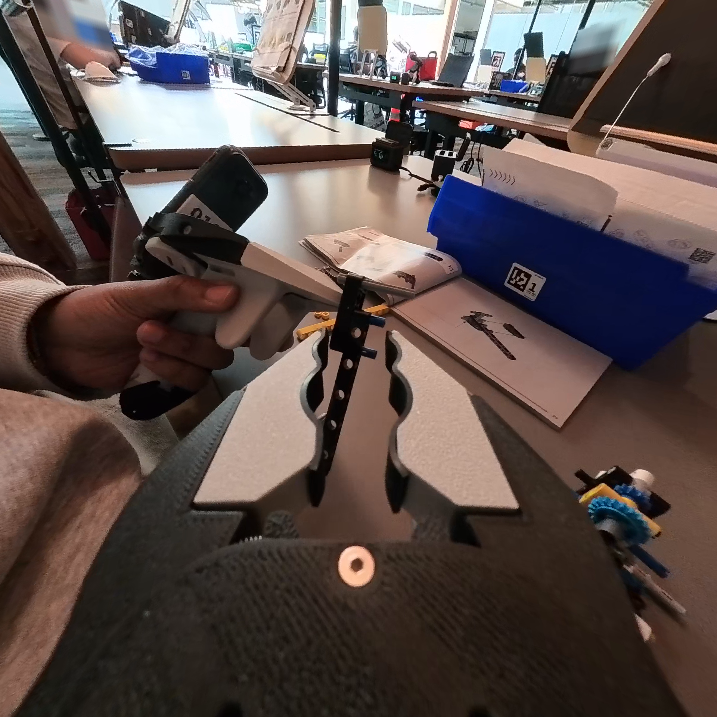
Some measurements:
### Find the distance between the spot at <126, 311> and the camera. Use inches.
I'd say 6.9 inches.

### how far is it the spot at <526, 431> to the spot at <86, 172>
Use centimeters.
~292.1 centimeters

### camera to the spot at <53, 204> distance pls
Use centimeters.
Close to 204.7 centimeters.

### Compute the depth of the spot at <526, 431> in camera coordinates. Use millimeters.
Approximately 228 millimeters.

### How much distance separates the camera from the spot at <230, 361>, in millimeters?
Around 215 millimeters.

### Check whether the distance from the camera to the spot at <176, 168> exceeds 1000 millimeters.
No

